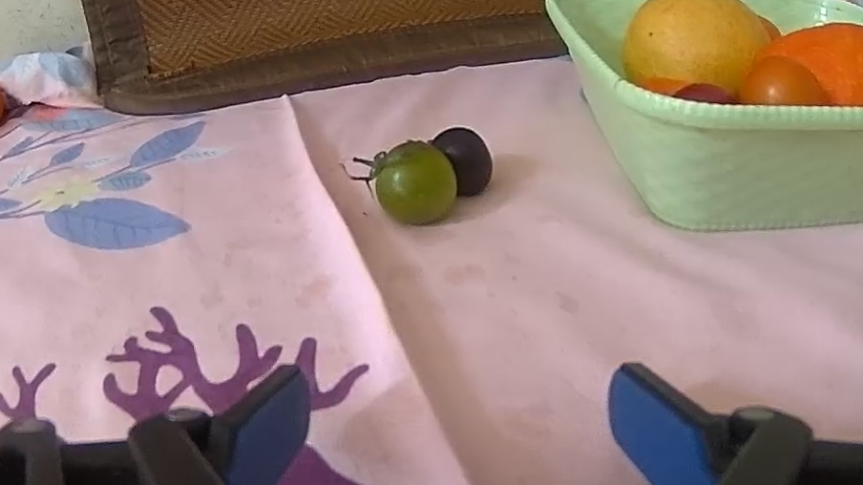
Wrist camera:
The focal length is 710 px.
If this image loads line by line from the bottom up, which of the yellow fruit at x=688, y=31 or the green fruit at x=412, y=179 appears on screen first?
the green fruit

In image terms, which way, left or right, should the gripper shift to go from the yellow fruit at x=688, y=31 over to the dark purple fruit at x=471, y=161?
left

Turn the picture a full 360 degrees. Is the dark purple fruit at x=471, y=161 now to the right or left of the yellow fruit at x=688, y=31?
left

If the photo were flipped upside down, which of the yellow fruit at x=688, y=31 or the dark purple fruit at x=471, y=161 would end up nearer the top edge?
the dark purple fruit

